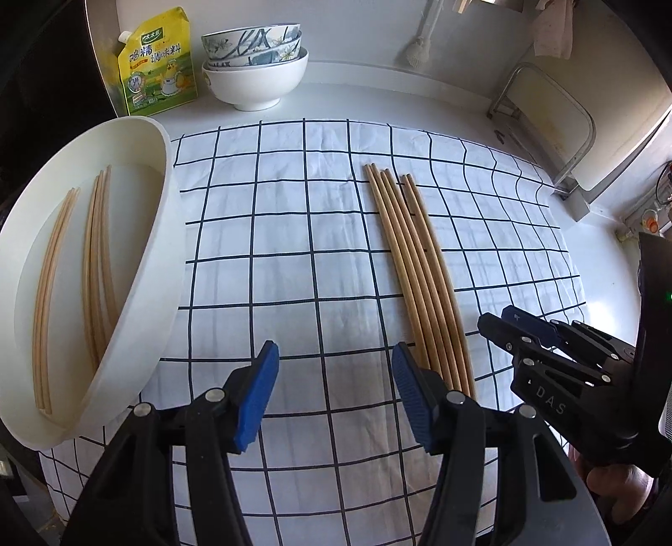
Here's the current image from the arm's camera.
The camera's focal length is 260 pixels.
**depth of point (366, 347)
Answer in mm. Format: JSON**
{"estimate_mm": 176}

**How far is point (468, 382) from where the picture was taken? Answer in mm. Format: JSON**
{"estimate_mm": 171}

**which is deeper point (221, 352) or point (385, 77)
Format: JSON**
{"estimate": "point (385, 77)"}

